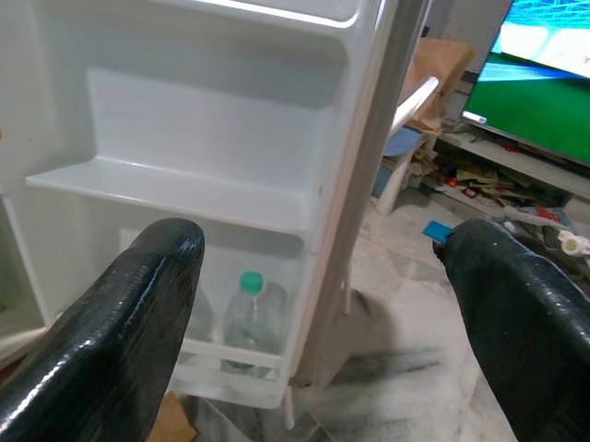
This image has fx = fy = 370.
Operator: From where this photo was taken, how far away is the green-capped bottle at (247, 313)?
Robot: Somewhere near 20.6 inches.
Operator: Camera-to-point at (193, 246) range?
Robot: It's about 3.5 inches away.
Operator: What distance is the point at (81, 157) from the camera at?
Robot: It's about 16.6 inches away.
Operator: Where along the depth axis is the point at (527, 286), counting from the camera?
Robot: 2.7 inches from the camera.
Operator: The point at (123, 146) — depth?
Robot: Estimated at 16.8 inches.
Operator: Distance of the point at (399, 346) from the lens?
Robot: 41.6 inches.
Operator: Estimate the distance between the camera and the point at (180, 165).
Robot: That's 16.9 inches.
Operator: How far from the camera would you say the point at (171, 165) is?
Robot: Its depth is about 16.9 inches.
